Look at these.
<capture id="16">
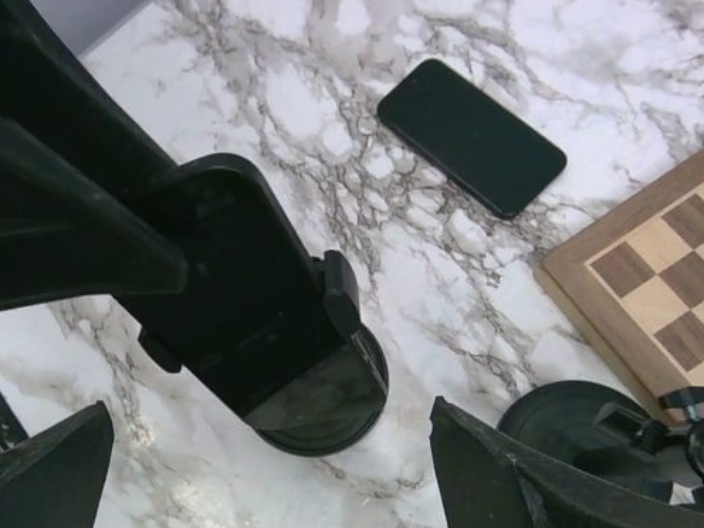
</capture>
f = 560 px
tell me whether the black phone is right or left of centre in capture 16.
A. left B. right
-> B
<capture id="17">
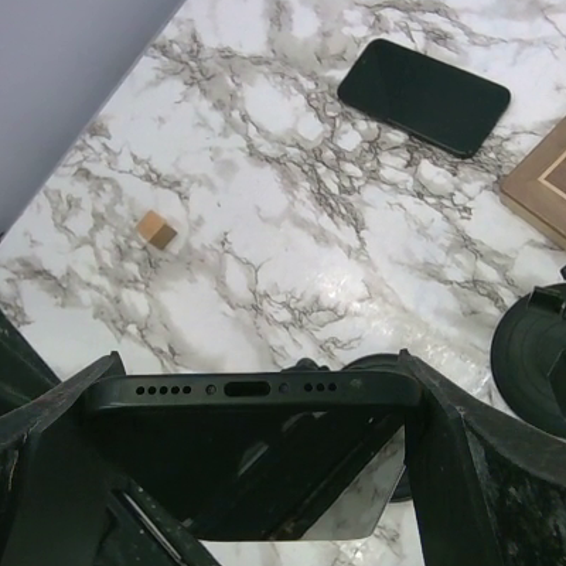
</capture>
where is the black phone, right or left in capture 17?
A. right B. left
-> A
